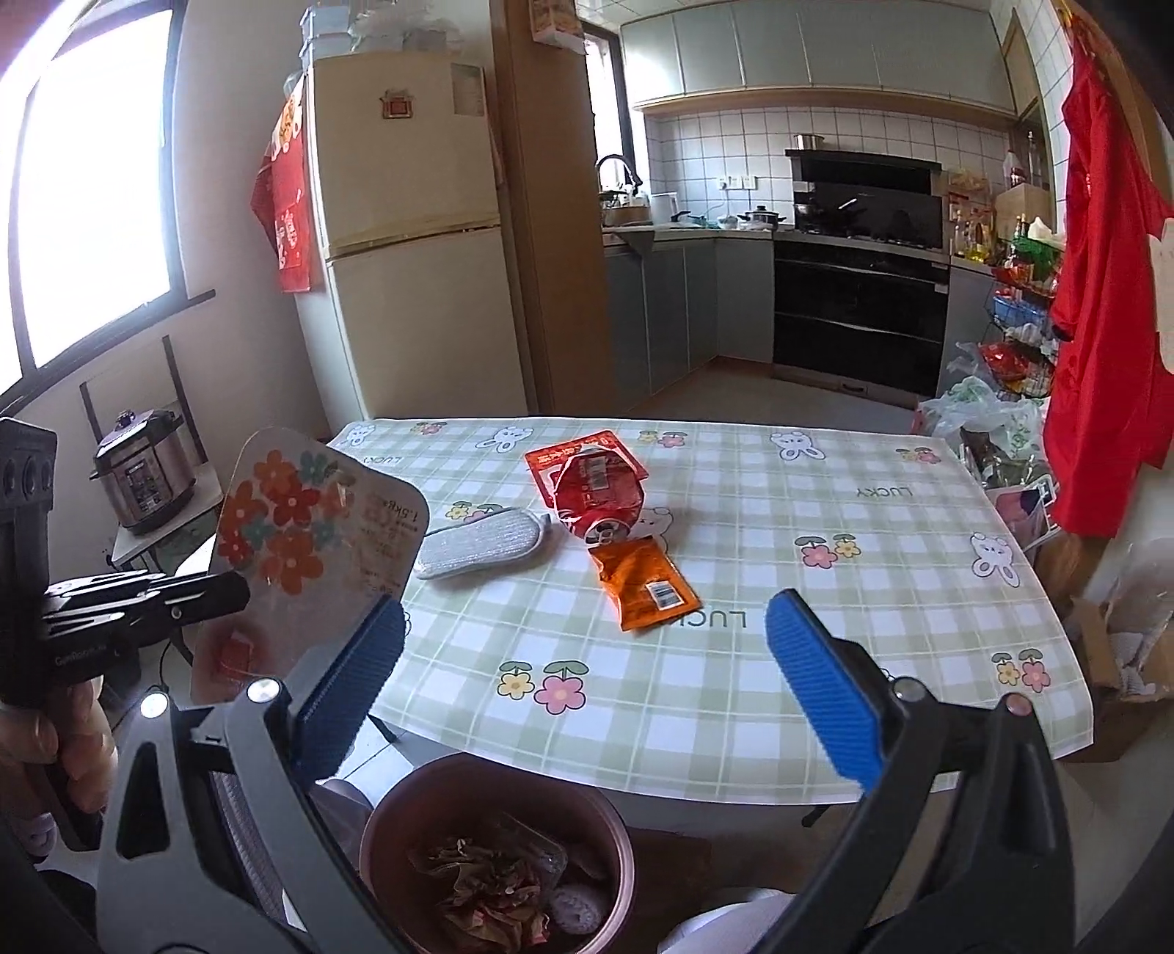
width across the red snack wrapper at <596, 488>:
3.9 in
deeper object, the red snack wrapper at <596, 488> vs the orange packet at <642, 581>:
The red snack wrapper
